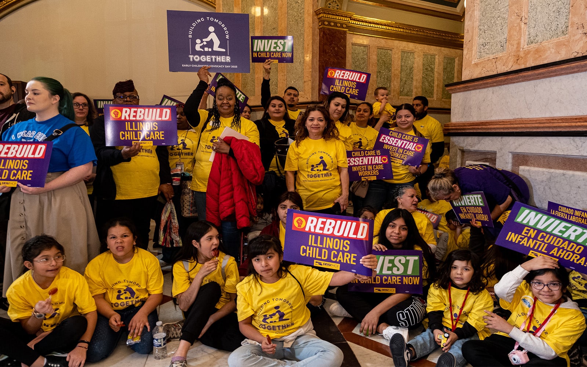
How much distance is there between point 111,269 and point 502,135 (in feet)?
11.7

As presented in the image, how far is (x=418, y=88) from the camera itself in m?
8.29

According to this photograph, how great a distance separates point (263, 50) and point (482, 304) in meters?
3.83

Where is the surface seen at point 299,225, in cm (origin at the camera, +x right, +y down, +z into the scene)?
(4, 26, 257)

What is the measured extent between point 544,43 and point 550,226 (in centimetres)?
197

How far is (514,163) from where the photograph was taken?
3.88m

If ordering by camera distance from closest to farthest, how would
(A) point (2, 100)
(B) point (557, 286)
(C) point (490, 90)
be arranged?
(B) point (557, 286) → (A) point (2, 100) → (C) point (490, 90)

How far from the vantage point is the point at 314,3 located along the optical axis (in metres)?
6.95

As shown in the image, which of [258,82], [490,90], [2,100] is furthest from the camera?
[258,82]

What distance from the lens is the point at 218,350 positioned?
2.79 m

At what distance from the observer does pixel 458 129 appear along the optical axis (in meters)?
4.45

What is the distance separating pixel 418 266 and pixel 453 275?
11.1 inches

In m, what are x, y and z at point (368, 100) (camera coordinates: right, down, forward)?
(1.35, -1.51, 7.55)

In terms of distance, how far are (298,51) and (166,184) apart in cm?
405

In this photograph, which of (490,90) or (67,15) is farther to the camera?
(67,15)

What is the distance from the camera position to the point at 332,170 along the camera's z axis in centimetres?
373

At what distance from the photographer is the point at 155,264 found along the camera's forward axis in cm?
296

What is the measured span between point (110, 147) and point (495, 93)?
3.61 meters

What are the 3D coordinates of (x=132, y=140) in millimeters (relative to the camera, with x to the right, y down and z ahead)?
(-1267, -337, 3293)

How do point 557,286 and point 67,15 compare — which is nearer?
point 557,286

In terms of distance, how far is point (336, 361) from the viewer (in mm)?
2393

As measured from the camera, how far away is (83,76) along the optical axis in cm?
897

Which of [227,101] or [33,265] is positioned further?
[227,101]
